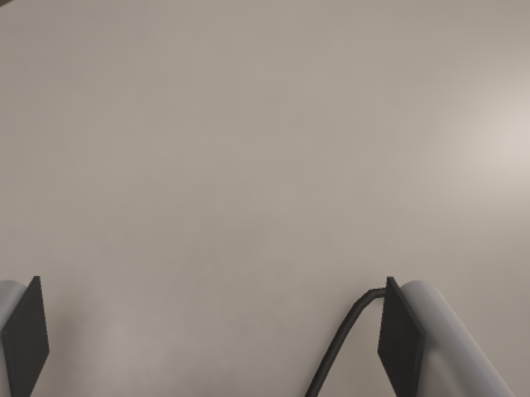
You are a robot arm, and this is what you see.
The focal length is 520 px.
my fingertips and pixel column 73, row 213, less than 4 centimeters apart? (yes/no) no
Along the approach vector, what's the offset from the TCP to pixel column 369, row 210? 2.5 inches
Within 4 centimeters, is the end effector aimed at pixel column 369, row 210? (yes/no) no
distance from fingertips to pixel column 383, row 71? 5.2 inches
